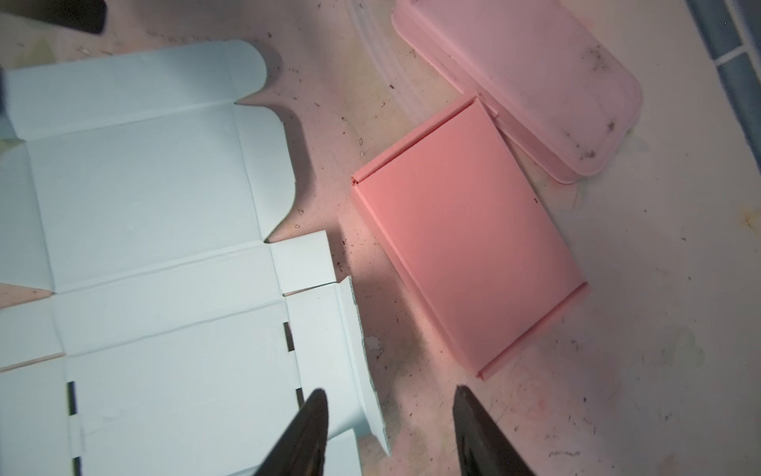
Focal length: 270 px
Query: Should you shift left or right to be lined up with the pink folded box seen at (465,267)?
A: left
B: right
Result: B
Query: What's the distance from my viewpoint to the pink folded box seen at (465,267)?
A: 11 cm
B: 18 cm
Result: B
